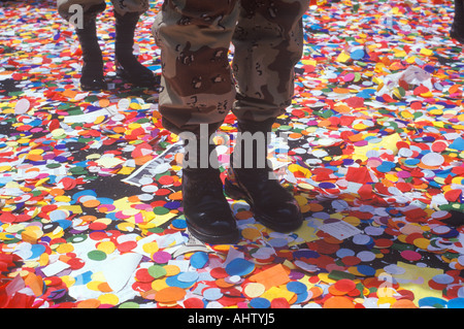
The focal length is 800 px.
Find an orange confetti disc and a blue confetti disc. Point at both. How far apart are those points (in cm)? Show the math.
Orange confetti disc: at (338, 302), depth: about 161.2 cm
Blue confetti disc: at (239, 267), depth: about 170.9 cm
Difference in the image plane: about 20.6 cm
Depth difference = 170.9 - 161.2 = 9.7 cm
Total distance = sqrt(difference in the image plane^2 + depth difference^2) = sqrt(20.6^2 + 9.7^2) = 22.8 cm
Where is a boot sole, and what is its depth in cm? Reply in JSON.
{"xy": [258, 216], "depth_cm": 186.0}
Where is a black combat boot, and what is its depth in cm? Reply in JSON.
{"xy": [260, 181], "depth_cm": 186.7}
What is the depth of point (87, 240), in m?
1.784
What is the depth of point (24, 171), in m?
2.051
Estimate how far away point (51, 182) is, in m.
2.008
